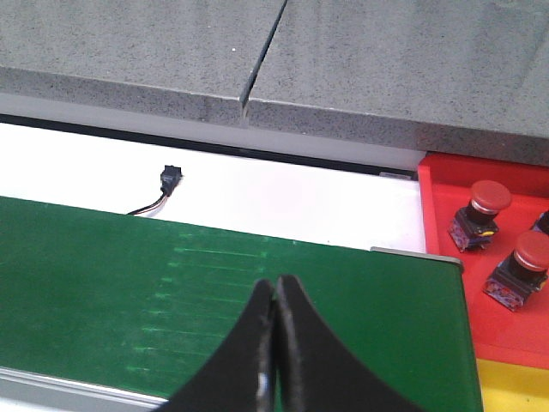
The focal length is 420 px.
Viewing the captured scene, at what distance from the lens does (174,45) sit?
55.9 centimetres

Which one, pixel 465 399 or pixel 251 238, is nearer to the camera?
pixel 465 399

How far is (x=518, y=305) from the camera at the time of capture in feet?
1.30

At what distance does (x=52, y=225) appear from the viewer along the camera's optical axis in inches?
14.86

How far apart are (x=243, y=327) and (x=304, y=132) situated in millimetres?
427

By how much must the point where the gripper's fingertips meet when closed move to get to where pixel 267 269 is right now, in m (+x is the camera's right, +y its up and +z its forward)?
(-0.007, -0.030, 0.236)

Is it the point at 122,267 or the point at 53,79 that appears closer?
the point at 122,267

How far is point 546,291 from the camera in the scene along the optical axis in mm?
422

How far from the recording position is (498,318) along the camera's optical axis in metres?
0.40

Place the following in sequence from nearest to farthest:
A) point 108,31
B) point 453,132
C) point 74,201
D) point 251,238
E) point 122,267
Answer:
point 122,267 → point 251,238 → point 453,132 → point 74,201 → point 108,31

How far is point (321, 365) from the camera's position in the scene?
0.236ft

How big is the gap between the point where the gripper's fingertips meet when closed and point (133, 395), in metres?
0.22

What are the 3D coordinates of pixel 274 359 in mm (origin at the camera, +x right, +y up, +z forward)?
(0, -33, 85)

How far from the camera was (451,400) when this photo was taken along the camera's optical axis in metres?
0.29

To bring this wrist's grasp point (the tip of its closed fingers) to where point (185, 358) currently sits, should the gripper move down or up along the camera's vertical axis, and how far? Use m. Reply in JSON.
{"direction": "down", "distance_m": 0.083}

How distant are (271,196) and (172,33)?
0.27 m

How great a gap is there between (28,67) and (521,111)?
0.57 m

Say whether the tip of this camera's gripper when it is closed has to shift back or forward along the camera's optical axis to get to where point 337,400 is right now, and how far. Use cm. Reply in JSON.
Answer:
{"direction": "back", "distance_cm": 5.5}

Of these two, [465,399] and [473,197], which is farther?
[473,197]

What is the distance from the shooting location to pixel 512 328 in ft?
1.30

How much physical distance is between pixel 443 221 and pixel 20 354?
424mm

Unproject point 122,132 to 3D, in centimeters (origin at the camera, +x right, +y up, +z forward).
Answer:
(-20.3, 8.6, 57.5)

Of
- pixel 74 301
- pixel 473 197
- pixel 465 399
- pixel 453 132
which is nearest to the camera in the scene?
pixel 465 399

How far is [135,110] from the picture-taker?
52.0 centimetres

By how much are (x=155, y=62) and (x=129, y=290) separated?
309 mm

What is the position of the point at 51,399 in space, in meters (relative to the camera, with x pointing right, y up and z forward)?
(-0.165, -0.152, 0.319)

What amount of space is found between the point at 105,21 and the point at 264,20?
226 millimetres
